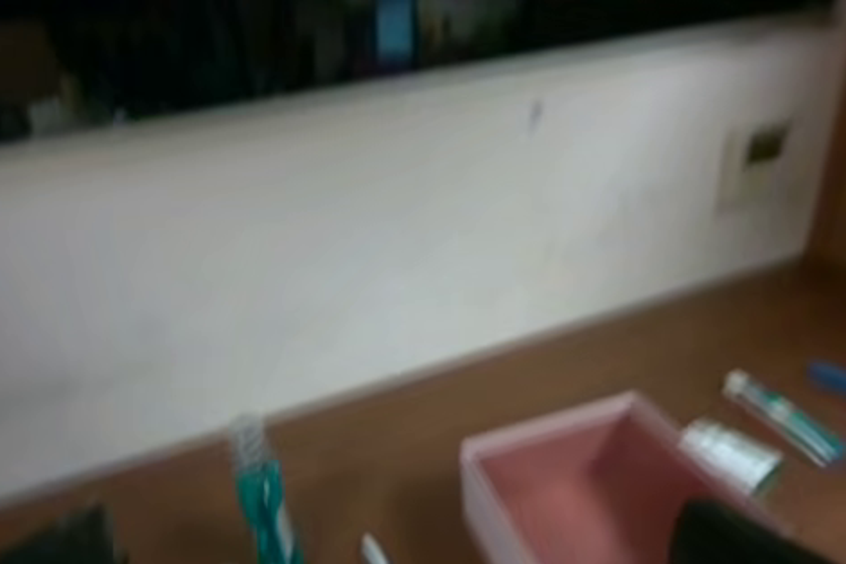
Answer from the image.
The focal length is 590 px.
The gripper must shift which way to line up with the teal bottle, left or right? left
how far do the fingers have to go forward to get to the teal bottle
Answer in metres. 0.311
